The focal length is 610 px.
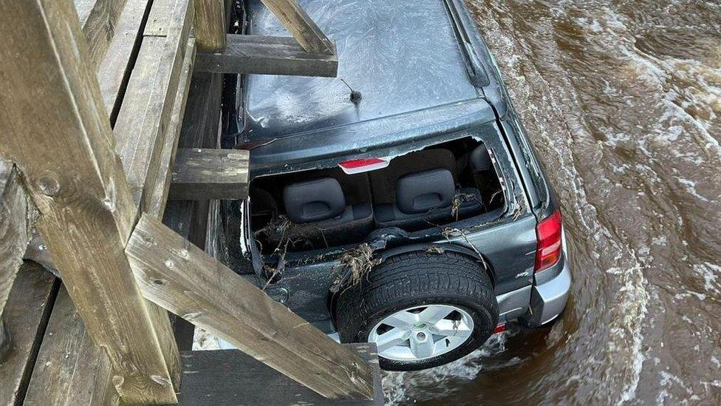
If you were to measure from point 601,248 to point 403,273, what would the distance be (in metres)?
2.30

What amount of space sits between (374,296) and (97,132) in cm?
201

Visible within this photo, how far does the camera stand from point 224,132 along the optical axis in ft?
10.7

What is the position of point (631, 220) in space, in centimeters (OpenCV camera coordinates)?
(216, 14, 488)

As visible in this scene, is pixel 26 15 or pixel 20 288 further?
pixel 20 288

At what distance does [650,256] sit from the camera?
4.61 m

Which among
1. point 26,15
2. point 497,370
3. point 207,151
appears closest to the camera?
point 26,15

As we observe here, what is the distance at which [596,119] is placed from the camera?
580 centimetres

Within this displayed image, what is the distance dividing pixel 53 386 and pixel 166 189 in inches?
26.3

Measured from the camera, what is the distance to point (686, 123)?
572 cm

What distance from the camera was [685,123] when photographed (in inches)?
225

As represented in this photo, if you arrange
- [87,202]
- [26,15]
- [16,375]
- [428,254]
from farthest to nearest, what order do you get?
[428,254] > [16,375] > [87,202] > [26,15]

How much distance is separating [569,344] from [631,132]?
242cm

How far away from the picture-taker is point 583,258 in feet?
15.2

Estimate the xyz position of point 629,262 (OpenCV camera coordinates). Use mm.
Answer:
(2008, 441, 4574)

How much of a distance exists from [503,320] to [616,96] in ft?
11.1

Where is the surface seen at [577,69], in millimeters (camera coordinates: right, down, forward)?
(2265, -1389, 6406)

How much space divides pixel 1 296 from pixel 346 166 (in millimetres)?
1916

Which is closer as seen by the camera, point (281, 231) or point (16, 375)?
point (16, 375)

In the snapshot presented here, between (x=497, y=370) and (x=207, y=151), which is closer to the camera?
(x=207, y=151)

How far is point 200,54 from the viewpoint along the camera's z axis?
3164 millimetres

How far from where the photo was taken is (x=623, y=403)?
384 centimetres

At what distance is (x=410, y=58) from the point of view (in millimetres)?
3408
